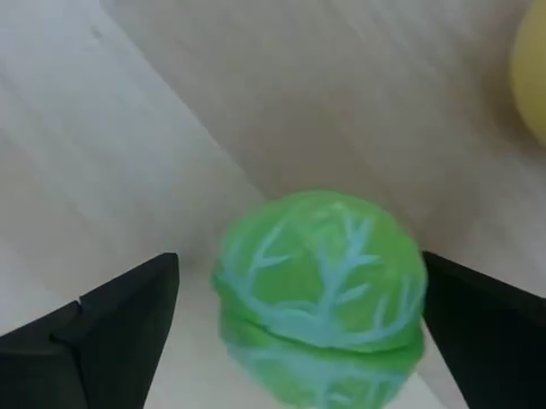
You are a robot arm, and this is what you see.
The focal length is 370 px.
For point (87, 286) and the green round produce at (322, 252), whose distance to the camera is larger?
Looks like point (87, 286).

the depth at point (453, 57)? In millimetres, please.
Looks like 98 mm.

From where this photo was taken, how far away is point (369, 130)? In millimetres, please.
Point (369, 130) sits about 102 mm away.

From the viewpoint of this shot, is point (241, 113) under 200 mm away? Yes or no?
yes

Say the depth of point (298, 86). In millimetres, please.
Roughly 101 mm.

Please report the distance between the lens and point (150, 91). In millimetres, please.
Looks like 103 mm.

